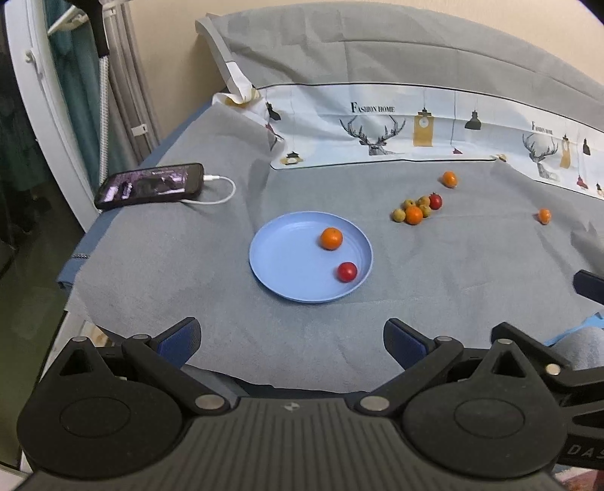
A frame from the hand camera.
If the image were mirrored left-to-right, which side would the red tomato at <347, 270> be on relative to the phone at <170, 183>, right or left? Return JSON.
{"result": "left"}
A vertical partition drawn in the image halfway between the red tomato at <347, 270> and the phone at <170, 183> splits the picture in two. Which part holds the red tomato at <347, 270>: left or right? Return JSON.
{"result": "right"}
